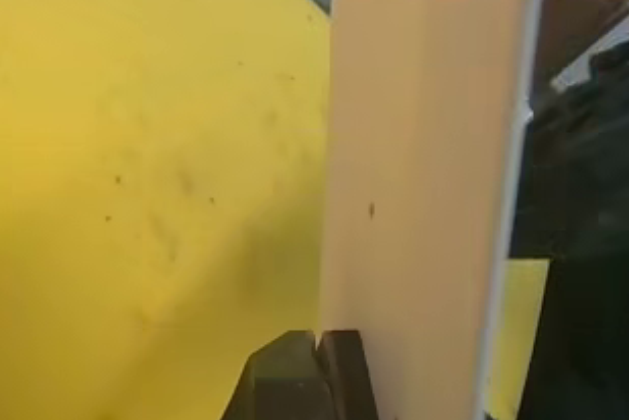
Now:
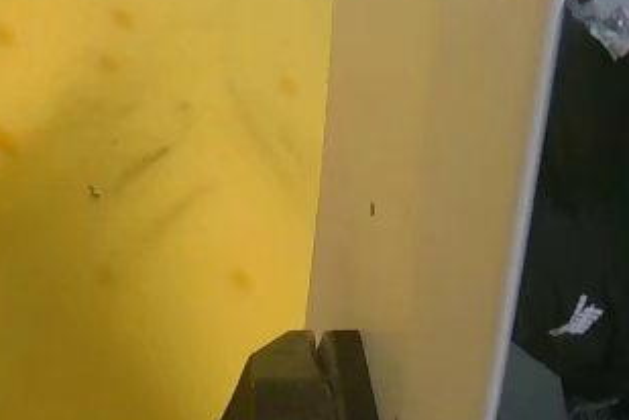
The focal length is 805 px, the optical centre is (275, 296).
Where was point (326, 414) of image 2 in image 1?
on the gripper
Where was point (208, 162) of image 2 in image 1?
out of view
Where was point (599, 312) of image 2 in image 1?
out of view
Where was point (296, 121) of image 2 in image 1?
out of view
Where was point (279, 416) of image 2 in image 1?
on the gripper
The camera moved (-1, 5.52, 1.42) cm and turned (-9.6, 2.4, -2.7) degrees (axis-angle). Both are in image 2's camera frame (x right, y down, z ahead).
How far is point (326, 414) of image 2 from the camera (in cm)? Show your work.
Match in image 1: it moves with the camera, so can't triangulate
Depth ≈ 7.2 cm
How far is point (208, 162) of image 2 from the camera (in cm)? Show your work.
Match in image 1: out of view, so can't triangulate
Depth ≈ 17.0 cm
